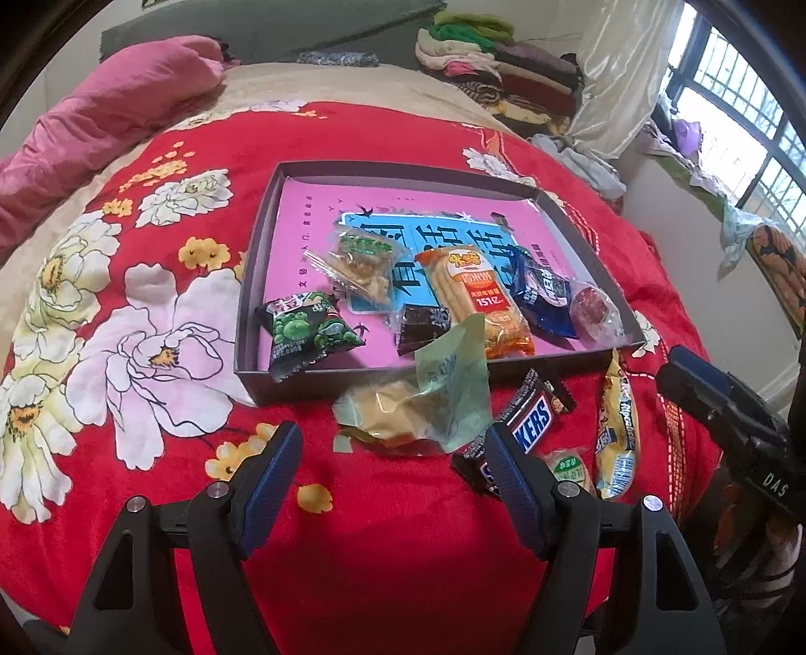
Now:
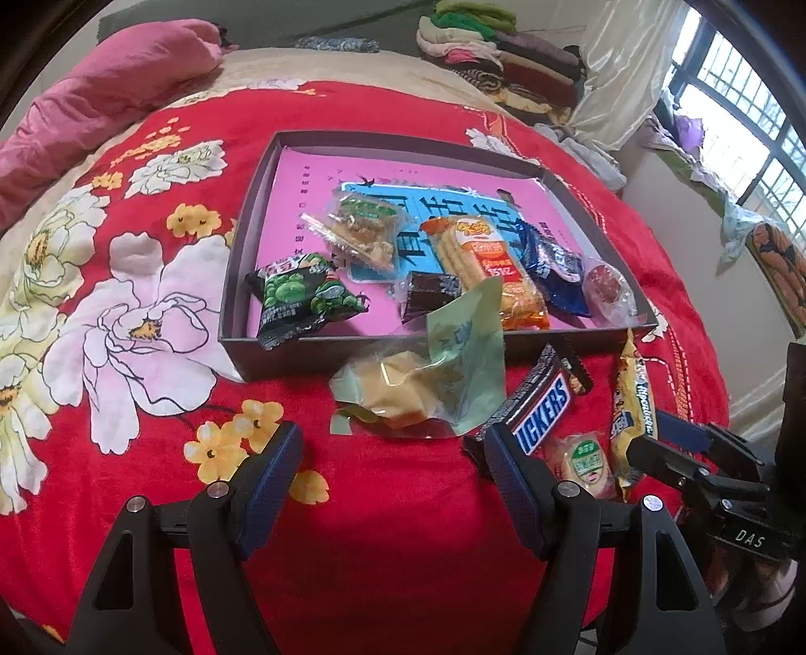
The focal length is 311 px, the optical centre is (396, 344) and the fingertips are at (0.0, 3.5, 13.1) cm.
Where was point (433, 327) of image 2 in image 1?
[420, 363]
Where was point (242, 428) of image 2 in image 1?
[256, 447]
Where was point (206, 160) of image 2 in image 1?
[212, 190]
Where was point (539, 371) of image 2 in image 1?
[522, 393]
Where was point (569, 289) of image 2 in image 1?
[556, 313]
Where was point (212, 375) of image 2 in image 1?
[229, 401]
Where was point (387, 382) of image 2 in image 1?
[381, 409]
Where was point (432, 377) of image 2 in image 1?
[421, 403]
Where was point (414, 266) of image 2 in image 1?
[409, 297]
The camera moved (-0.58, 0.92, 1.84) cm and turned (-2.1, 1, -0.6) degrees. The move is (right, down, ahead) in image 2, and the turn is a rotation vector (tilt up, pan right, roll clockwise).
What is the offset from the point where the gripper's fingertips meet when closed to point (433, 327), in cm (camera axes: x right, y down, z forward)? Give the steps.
Same point in image 1: (420, 363)
Lens distortion: small
With the camera's turn undone = (420, 363) rotated by (2.1, -1, 0.6) degrees = (414, 352)
Parallax in y = 352 − 327 = 25 px
Pixels from centre = 352 − 344 = 8 px
Depth = (focal length × move down − pixels from centre × move ahead) / parallax = (311 × 0.92 − 8 × 1.84) / 25 = (286.12 − 14.72) / 25 = 271.4 / 25 = 10.9 cm
Right of the camera = (x − centre x) × depth / focal length = (433 − 396) × 10.9 / 311 = 1.3 cm
Down from the camera = (y − centre y) × depth / focal length = (327 − 344) × 10.9 / 311 = -0.6 cm
From the fingertips = (right, down, depth) − fingertips = (1.3, -0.6, 10.9) − (0.0, 3.5, 13.1) = (1.3, -4.1, -2.2) cm
Between the fingers? no
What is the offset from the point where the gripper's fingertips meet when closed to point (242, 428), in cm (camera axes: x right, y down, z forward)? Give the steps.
Same point in image 1: (256, 447)
Lens distortion: too large to triangulate
Depth ≈ 11.5 cm
Right of the camera ≈ -6.4 cm
Down from the camera ≈ 3.5 cm
From the fingertips = (right, down, depth) − fingertips = (-6.4, 3.5, 11.5) − (0.0, 3.5, 13.1) = (-6.4, 0.0, -1.6) cm
Between the fingers? no
